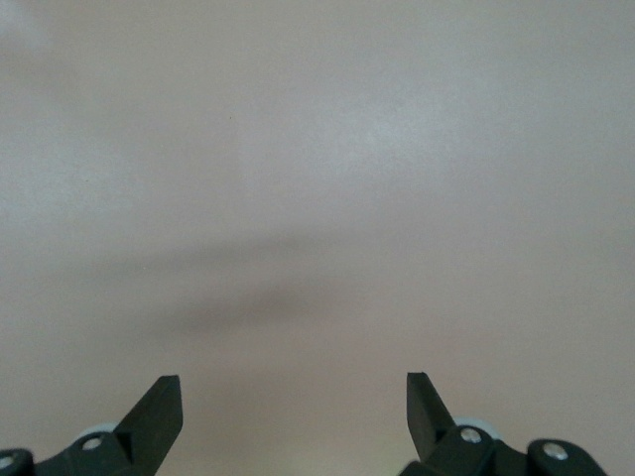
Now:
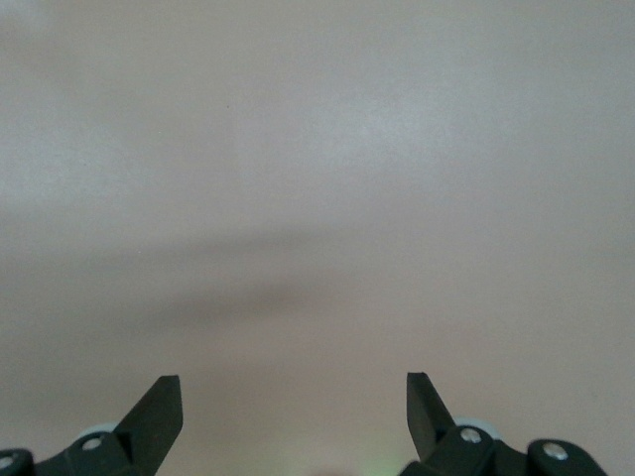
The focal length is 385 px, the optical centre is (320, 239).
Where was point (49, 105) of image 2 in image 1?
[49, 122]
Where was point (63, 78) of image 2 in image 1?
[63, 94]
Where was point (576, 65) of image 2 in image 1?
[585, 64]
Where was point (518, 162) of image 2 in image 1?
[528, 164]
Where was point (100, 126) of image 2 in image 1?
[101, 141]
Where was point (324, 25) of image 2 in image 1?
[327, 31]
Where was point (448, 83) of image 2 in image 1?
[455, 87]
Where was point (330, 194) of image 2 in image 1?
[338, 203]
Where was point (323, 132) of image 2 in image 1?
[329, 140]
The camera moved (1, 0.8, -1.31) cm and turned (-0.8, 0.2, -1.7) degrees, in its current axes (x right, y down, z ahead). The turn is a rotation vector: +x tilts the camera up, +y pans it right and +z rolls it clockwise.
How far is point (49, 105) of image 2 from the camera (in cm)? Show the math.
Match in image 1: (49, 122)
Lens distortion: small
With the camera's turn undone = (49, 122) rotated by (0.8, -0.2, 1.7) degrees = (49, 108)
Shift in y = 108 - 105 = 3 px, too small to triangulate
Estimated depth ≈ 58.7 cm
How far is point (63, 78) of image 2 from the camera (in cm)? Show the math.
Match in image 1: (63, 94)
Lens distortion: small
With the camera's turn undone = (63, 94) rotated by (0.8, -0.2, 1.7) degrees = (64, 80)
Shift in y = 80 - 78 = 2 px, too small to triangulate
Estimated depth ≈ 57.9 cm
